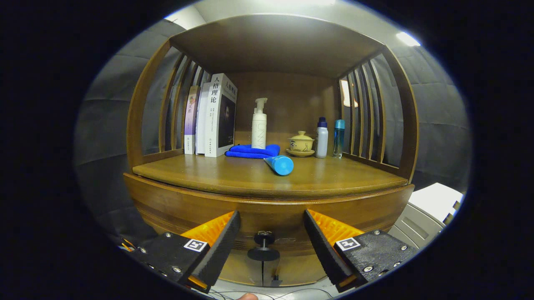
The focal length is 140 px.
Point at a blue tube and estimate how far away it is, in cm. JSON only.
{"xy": [280, 164], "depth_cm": 21.8}
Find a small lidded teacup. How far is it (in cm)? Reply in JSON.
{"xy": [300, 144], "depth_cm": 38.3}
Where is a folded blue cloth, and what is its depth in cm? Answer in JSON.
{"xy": [252, 151], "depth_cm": 35.2}
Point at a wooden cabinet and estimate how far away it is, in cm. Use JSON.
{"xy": [267, 216], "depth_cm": 14.2}
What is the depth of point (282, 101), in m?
0.474
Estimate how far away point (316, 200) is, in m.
0.150
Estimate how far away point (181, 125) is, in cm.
32.9
